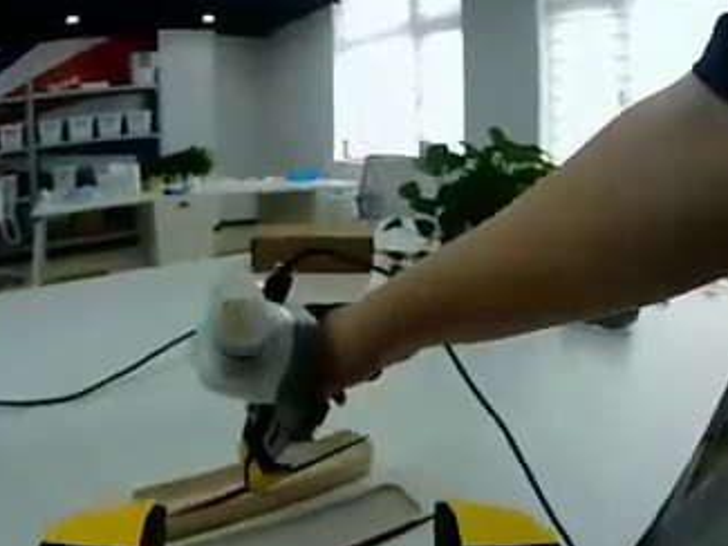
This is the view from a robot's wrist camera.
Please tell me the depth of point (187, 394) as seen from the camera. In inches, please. 22.3 in
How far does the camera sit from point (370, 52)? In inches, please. 155.1 in
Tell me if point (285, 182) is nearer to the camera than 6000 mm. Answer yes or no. yes
